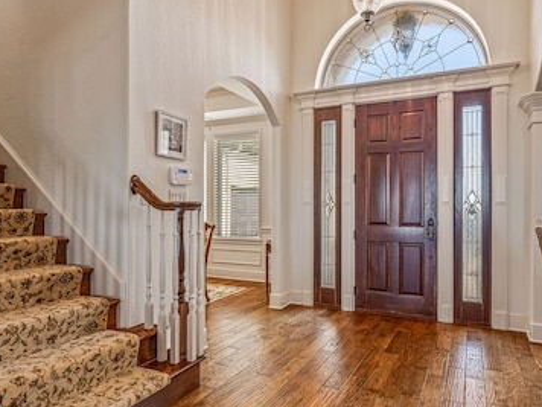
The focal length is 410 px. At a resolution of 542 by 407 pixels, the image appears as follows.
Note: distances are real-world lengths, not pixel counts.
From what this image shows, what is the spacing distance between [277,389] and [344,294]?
2.24 m

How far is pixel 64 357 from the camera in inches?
82.3

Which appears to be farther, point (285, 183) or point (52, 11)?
point (285, 183)

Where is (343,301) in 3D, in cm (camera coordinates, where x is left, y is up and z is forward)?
(-84, -114, 467)

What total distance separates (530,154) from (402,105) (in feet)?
4.36

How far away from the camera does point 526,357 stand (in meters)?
3.15

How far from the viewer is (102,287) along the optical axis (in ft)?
9.30

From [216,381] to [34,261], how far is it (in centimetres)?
148

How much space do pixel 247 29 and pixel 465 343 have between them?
360 cm

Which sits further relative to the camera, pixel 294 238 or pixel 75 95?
pixel 294 238

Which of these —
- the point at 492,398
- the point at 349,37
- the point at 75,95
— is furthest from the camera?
the point at 349,37

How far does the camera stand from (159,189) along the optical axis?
3.02m

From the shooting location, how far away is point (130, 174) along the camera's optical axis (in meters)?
2.75

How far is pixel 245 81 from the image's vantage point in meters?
4.18

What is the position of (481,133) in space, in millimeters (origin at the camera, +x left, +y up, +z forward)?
(-2119, 692, 4102)

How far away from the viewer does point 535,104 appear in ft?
11.8

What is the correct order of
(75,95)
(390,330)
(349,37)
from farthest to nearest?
(349,37), (390,330), (75,95)

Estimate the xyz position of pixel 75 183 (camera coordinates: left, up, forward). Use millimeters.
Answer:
(1392, 133, 2944)

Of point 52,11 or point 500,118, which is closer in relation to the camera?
point 52,11

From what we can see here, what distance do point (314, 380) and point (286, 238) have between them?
231 centimetres

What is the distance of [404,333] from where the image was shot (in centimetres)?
380

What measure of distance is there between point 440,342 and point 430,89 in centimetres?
254

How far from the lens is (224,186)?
6999mm
